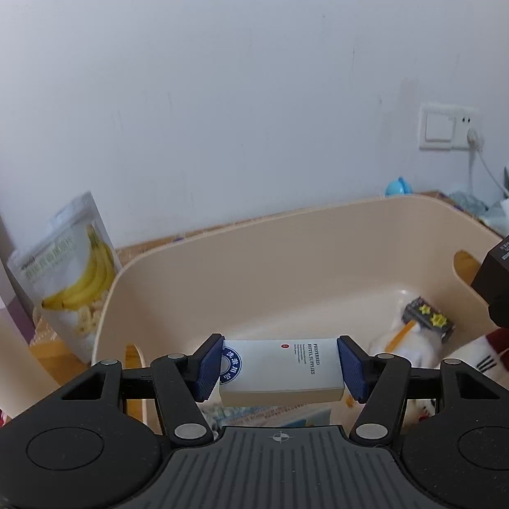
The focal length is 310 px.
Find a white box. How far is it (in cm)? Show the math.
Location: (285, 371)
Opposite edges: (280, 339), (282, 405)
Span in the image = √((282 - 280)² + (405 - 339)²) = 66 px
Physical span ≈ 3.1 cm
Distance = focal length · physical span / span in the image = 310 · 3.1 / 66 = 14.6 cm
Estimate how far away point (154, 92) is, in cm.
35.7
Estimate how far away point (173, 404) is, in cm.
7.1
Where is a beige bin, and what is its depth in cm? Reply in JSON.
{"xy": [338, 270], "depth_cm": 30.1}
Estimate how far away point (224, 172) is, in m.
0.456
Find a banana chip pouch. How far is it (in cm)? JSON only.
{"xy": [68, 272], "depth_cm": 25.5}
